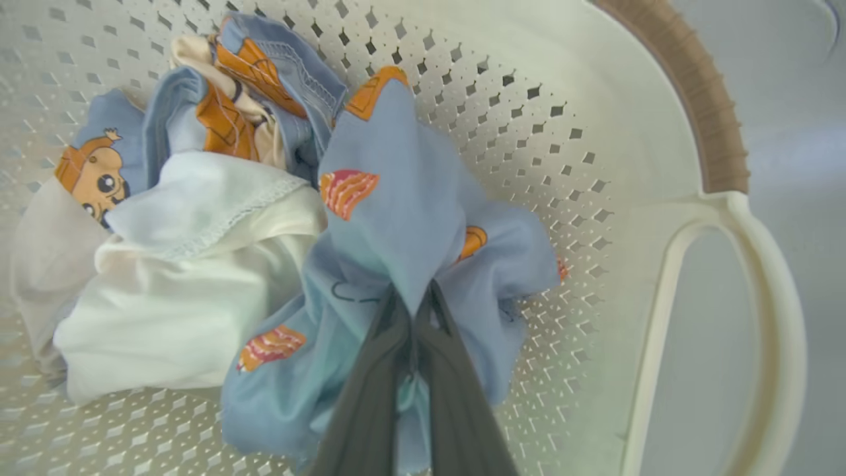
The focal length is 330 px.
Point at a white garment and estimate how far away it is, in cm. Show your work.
Pixel: (198, 262)
Edges: (143, 386), (246, 161)
Span in the image = √((246 - 143)² + (386 - 161)²) = 247 px
Physical span ≈ 9.6 cm
Distance = focal length × physical span / span in the image = 330 × 9.6 / 247 = 12.8 cm
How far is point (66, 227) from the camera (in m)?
0.146
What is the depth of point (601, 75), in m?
0.101
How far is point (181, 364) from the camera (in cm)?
11.8
